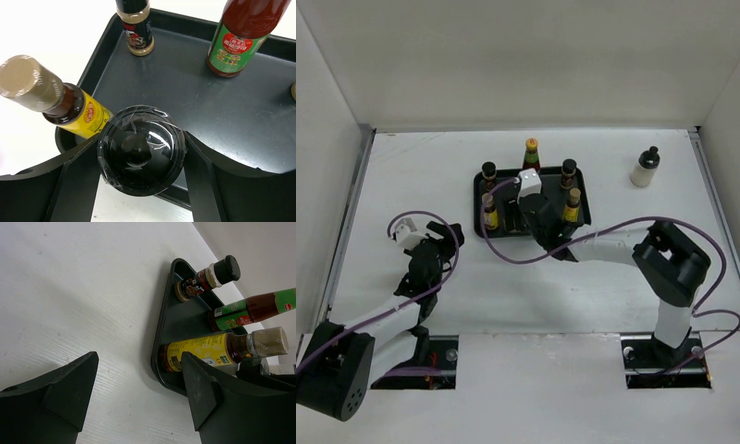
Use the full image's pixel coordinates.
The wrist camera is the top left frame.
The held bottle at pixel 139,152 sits 4 centimetres from the gripper's fingertips.
